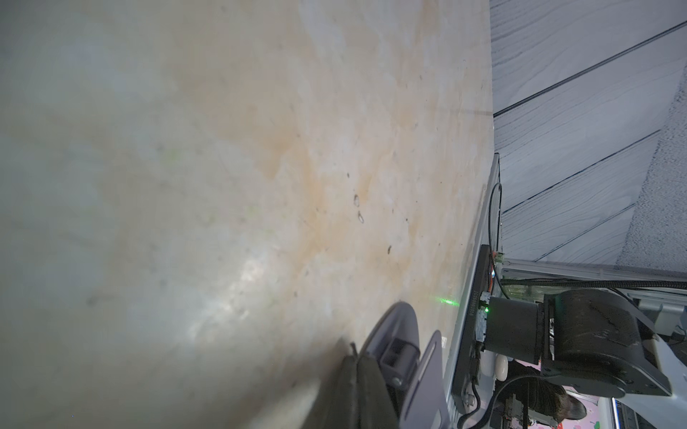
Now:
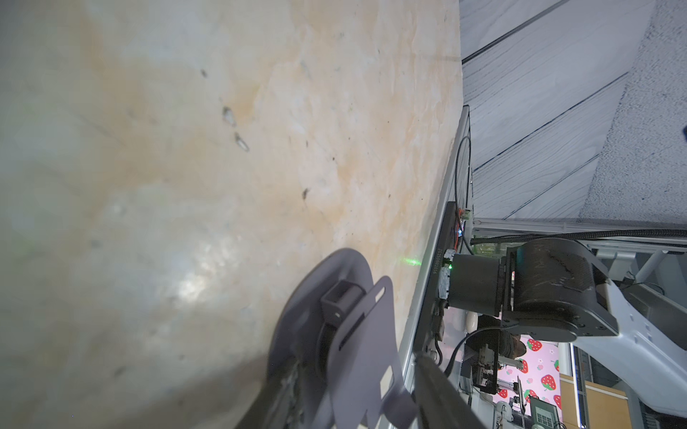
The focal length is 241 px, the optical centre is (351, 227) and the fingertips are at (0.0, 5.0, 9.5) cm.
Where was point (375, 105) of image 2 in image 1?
[433, 171]
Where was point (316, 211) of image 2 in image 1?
[394, 262]
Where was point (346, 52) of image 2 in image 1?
[418, 136]
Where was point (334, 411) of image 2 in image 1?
out of view
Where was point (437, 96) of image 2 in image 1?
[474, 152]
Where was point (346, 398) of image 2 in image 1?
out of view
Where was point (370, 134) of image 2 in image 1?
[429, 195]
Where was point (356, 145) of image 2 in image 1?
[420, 206]
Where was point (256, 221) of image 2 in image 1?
[363, 274]
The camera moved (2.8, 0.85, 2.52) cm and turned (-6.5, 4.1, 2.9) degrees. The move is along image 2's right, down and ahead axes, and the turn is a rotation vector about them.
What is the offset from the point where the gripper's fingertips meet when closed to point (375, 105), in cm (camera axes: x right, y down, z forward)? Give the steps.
Match in image 1: (433, 171)
Lens distortion: small
With the camera's turn undone = (433, 171) rotated by (6.5, -4.1, -2.9) degrees = (413, 139)
Shift in x = 413 − 375 = 38 px
Pixels from centre = 413 − 351 = 62 px
Depth = (focal length × move right − pixels from centre × move ahead) ÷ shift = (241 × 2.8 − 62 × 2.52) ÷ 38 = (674.8 − 156.24) ÷ 38 = 518.56 ÷ 38 = 13.6 cm
Right of the camera ≈ 1.4 cm
Down from the camera ≈ -6.5 cm
From the fingertips = (right, down, depth) − fingertips = (1.4, -6.5, 13.6) − (0.0, 5.0, 9.5) = (1.4, -11.5, 4.1) cm
Between the fingers? no
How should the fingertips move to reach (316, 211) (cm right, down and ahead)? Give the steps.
Match in image 1: (394, 262)
Lens distortion: small
With the camera's turn undone = (394, 262) rotated by (6.5, -4.1, -2.9) degrees = (377, 232)
Shift in x = 377 − 316 = 61 px
Pixels from centre = 377 − 351 = 26 px
Depth = (focal length × move right − pixels from centre × move ahead) ÷ shift = (241 × 2.8 − 26 × 2.52) ÷ 61 = (674.8 − 65.52) ÷ 61 = 609.28 ÷ 61 = 10.0 cm
Right of the camera = (x − centre x) × depth ÷ focal length = (316 − 351) × 10.0 ÷ 241 = -1.5 cm
Down from the camera = (y − centre y) × depth ÷ focal length = (211 − 227) × 10.0 ÷ 241 = -0.7 cm
From the fingertips = (right, down, depth) − fingertips = (-1.5, -0.7, 10.0) − (0.0, 5.0, 9.5) = (-1.5, -5.7, 0.5) cm
Between the fingers? no
